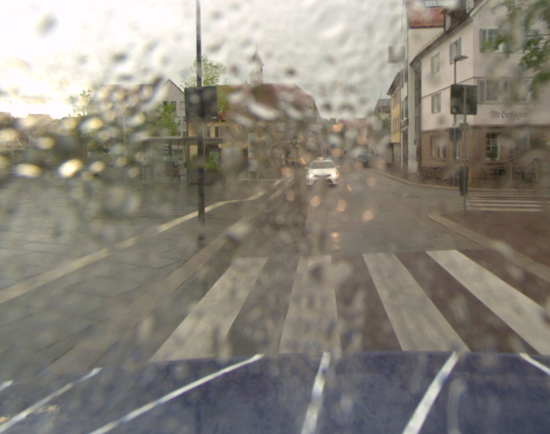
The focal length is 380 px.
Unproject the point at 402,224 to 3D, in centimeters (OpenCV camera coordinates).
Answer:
(334, 20, 959)

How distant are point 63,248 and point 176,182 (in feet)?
59.1

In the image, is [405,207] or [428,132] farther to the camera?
[428,132]

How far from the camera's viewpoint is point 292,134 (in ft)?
139

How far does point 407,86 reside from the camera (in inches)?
1214

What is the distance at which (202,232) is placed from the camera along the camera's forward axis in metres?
8.53

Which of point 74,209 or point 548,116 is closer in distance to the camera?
point 74,209

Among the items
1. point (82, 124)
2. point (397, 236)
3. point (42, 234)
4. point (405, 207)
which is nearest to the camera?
point (397, 236)

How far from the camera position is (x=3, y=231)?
388 inches

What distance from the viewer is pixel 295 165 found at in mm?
51501

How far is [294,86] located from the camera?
55.9m

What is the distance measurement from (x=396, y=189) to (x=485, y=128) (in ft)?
17.8

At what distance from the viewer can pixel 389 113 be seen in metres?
57.5

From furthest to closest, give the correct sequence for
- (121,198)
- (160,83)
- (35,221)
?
(160,83) → (121,198) → (35,221)

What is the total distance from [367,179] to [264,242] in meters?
21.8

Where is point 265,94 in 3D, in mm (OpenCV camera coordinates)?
(-1110, -18169, 55515)

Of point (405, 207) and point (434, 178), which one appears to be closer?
point (405, 207)

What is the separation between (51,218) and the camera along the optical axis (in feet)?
37.9

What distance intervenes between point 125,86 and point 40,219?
78423 mm

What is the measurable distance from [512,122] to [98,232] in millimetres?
18535

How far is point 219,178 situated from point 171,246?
14609mm

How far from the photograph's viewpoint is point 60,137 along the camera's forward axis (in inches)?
2161

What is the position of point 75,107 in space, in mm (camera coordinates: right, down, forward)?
(-15557, -8841, 32059)
